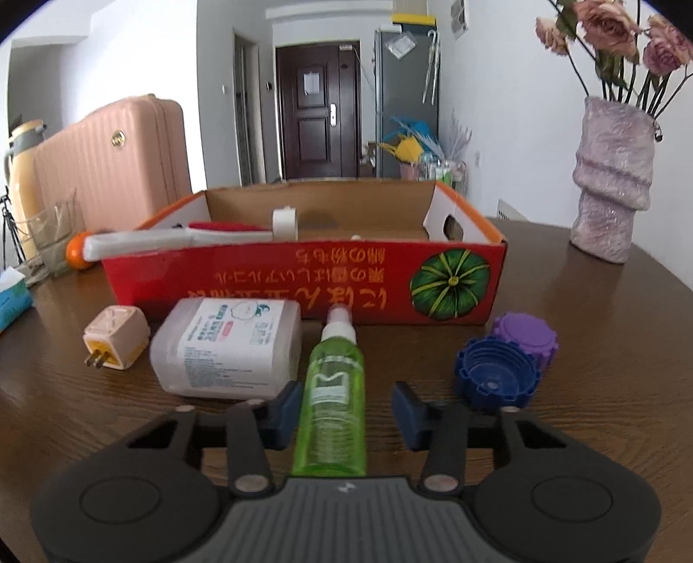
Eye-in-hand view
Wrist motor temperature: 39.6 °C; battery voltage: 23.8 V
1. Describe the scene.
A dark gripper reaches over a brown wooden table holding a green spray bottle, a clear plastic container, a plug adapter, two plastic caps and an open red box with Japanese text. A pink suitcase stands to the left and a vase of pink flowers to the right. Behind the table are white walls, a dark door and a grey cabinet or fridge.
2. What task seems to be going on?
Picking up the green bottle
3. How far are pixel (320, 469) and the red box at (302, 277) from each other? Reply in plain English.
The vector from pixel (320, 469) to the red box at (302, 277) has a length of 5.6 inches.
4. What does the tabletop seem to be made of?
The tabletop seems to be made of wood.
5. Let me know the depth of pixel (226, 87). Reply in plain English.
The depth at pixel (226, 87) is 96.3 inches.
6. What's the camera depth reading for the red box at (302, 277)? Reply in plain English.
Seen from the camera, the red box at (302, 277) lies at a depth of 8.7 inches.
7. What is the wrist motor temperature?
The wrist motor temperature is 39.6 °C.
